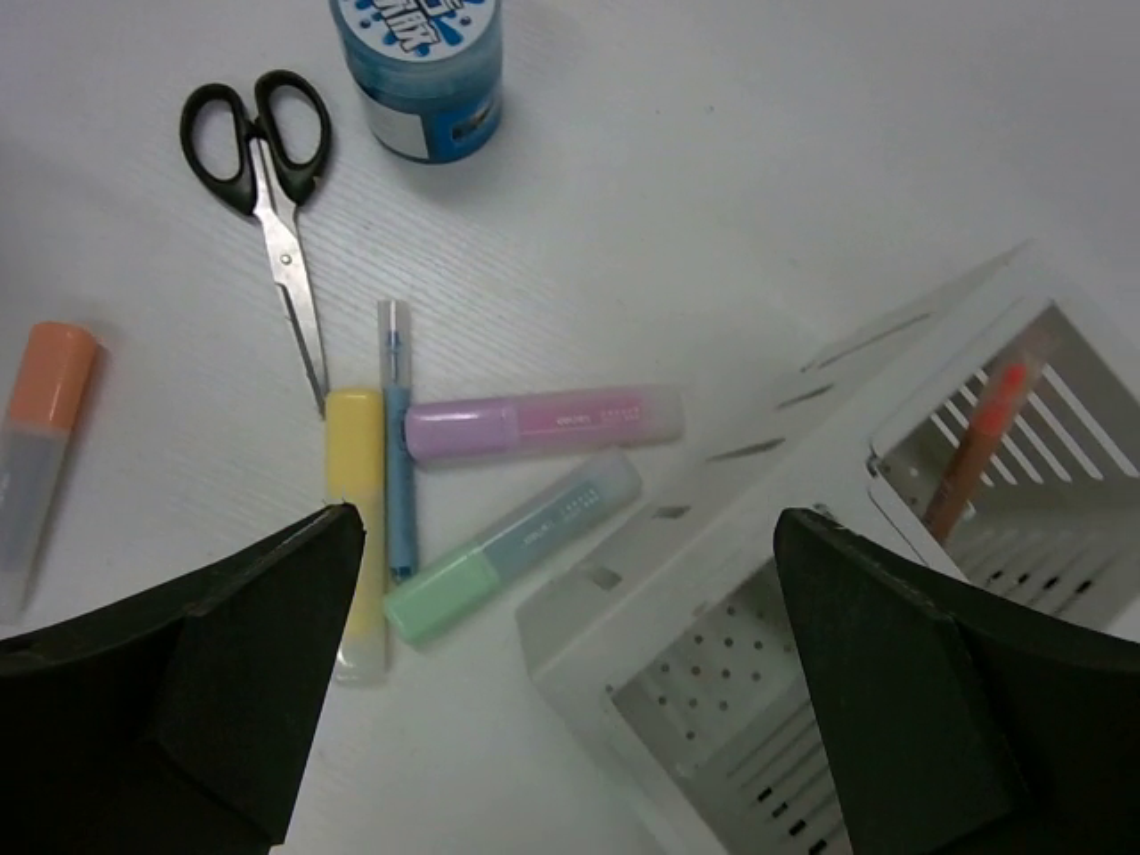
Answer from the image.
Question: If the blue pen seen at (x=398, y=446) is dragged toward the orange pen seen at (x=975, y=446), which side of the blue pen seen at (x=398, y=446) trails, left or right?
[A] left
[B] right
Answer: A

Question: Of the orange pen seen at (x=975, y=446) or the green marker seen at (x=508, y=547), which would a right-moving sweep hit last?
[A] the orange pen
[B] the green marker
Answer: A

